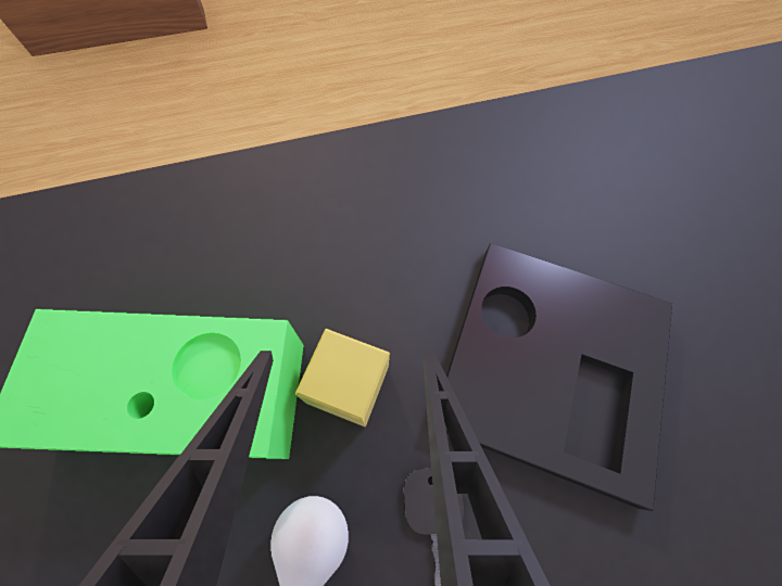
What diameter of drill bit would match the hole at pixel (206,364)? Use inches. 1.1
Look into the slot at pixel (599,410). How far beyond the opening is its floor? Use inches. 0.3
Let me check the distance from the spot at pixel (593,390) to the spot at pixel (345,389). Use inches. 5.1
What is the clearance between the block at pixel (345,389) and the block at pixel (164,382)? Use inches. 0.2
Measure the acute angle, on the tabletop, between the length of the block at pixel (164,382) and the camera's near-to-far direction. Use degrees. 88
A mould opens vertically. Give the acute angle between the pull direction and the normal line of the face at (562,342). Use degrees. 0
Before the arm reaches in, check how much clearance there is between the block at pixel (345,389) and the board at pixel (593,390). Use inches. 1.2
